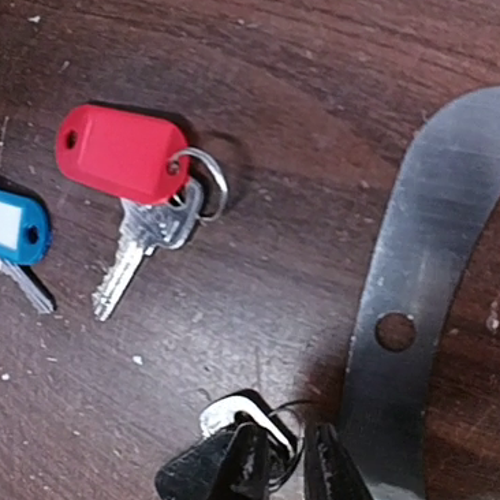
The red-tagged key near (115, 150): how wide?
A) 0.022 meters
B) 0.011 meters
A

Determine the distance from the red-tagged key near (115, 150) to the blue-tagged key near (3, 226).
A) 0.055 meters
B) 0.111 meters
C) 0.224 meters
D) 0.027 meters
A

